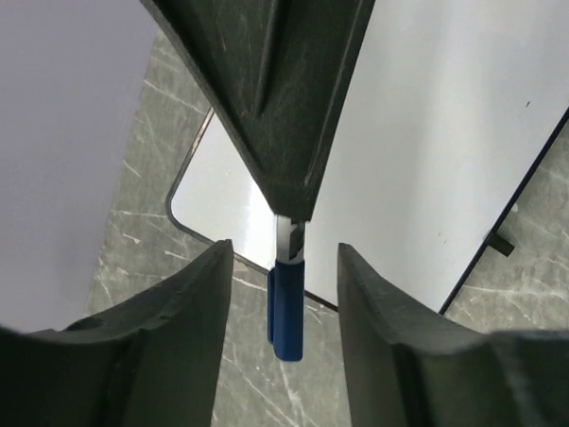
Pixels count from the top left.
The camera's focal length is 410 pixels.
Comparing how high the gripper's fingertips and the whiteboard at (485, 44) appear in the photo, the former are lower.
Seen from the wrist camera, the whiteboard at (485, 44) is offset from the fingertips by 17.1 centimeters to the right.
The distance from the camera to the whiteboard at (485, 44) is 37.1 centimeters.
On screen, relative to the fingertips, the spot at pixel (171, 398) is lower.
